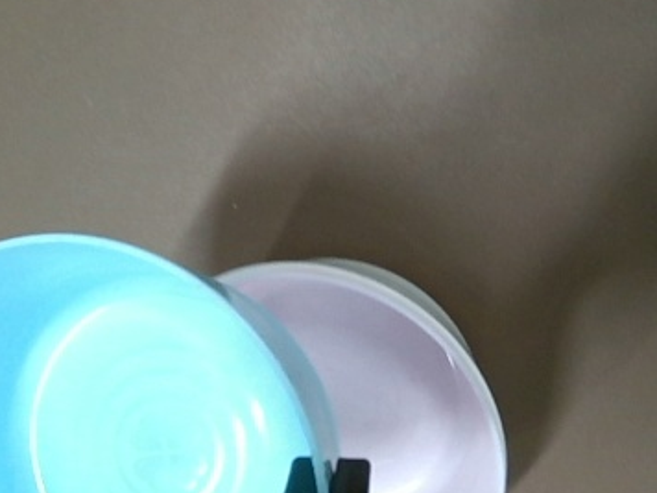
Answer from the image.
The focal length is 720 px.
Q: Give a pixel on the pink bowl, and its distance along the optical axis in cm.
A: (405, 407), 23.4 cm
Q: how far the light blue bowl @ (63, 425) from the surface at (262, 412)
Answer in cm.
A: 5.2
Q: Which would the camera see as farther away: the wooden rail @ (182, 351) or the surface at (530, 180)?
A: not visible
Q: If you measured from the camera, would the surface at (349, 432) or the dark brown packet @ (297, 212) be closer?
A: not in view
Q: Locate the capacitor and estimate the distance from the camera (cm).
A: not in frame
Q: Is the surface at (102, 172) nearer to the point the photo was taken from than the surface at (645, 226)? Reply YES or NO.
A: NO
